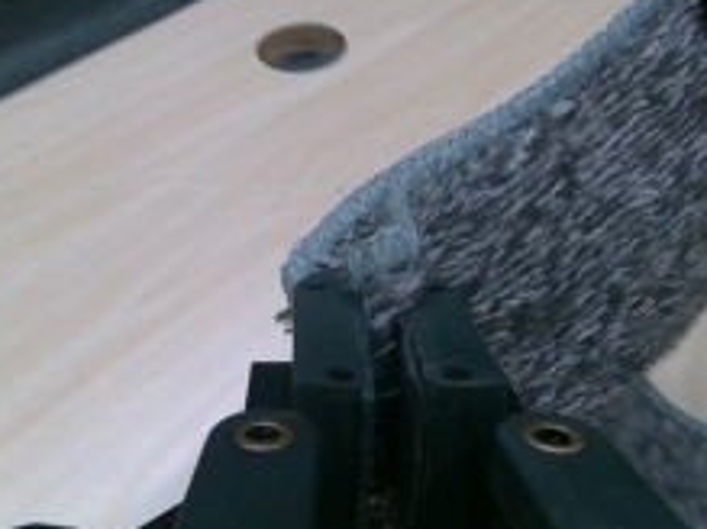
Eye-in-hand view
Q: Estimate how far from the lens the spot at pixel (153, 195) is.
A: 31.5 cm.
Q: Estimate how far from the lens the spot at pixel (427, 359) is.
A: 8.0 cm.
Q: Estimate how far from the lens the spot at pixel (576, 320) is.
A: 11.5 cm.
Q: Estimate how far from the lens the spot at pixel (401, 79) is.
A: 37.1 cm.
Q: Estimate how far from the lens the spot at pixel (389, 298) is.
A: 9.4 cm.
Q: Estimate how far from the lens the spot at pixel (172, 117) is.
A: 35.3 cm.
